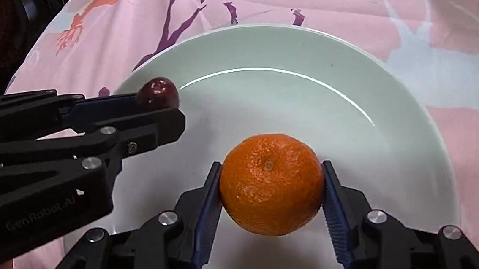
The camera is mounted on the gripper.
[INFO] farthest of the large orange at (271,176) and the small red tomato at (158,92): The small red tomato
[INFO] the large orange at (271,176) width: 44 mm
